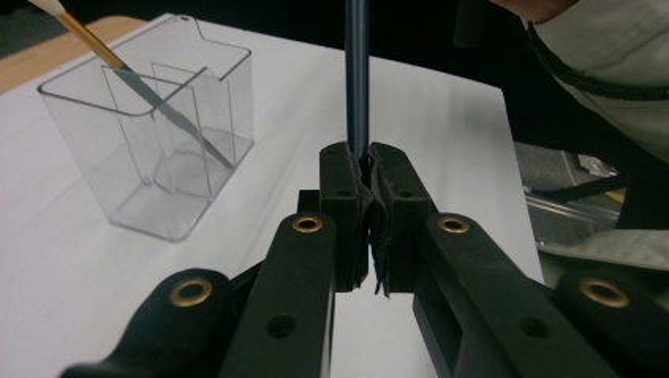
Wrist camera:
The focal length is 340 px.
What's the depth of the spot at pixel (68, 46) in this frame? 0.439 meters, roughly.
Distance of the spot at pixel (522, 234) from the lens? Depth: 0.278 meters.
Where along the depth axis is the spot at pixel (288, 250), counting from the camera? That's 0.068 meters.
Of the spot at pixel (277, 149) and the spot at pixel (114, 320), which has the smaller depth? the spot at pixel (114, 320)
